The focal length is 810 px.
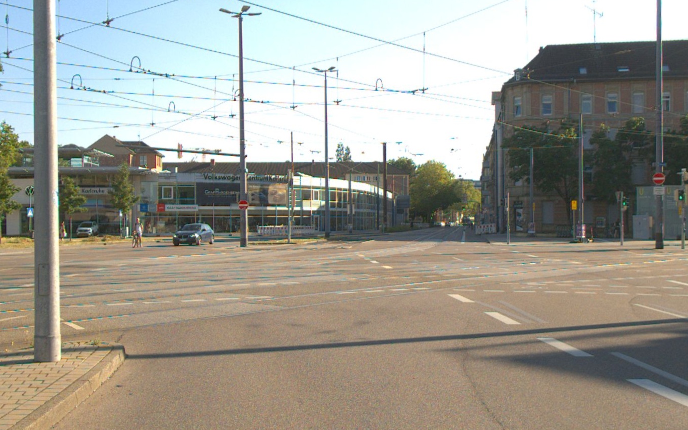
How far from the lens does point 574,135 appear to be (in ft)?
245

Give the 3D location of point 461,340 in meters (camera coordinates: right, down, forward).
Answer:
(1.61, 1.64, 11.19)

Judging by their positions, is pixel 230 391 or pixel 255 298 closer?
pixel 230 391

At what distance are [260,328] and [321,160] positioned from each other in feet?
166

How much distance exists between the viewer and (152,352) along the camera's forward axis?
31.6ft

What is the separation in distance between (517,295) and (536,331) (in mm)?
5222

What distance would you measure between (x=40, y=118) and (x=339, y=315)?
6787 millimetres

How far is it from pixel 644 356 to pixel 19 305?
1103cm

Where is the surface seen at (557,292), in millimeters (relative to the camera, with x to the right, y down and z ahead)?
(4724, 1646, 18099)

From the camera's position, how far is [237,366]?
8.90m

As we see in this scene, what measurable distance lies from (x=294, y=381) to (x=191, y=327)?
4169 mm

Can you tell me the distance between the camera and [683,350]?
35.0 ft

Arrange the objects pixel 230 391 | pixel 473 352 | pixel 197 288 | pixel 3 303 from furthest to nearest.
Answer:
pixel 197 288
pixel 3 303
pixel 473 352
pixel 230 391

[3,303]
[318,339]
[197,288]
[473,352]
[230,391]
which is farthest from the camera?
[197,288]

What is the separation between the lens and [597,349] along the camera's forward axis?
1075 centimetres

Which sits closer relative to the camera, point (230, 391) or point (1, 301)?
point (230, 391)

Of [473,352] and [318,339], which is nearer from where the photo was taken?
[473,352]

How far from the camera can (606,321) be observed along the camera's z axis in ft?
44.2

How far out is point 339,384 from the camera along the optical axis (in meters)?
7.98

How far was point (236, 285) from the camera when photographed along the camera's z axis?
19719mm

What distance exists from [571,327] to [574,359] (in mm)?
2811

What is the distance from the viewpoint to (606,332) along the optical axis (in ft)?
40.2

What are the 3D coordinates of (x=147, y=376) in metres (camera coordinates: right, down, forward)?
(-1.99, 1.56, 8.20)
